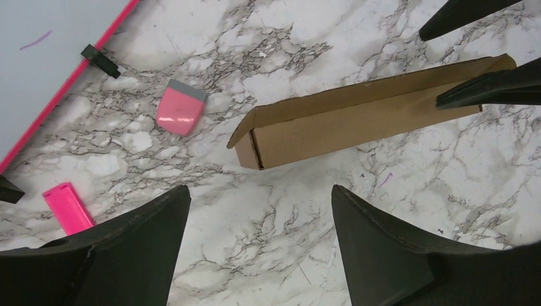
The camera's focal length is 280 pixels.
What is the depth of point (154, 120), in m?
0.303
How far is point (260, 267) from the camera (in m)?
0.318
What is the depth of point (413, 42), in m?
0.375
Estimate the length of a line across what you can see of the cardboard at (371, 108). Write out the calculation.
Real size ~ 4.6 cm
Opposite edges: (365, 82), (379, 138)
Size in pixels = sqrt((379 - 365)**2 + (138 - 82)**2) = 58 px
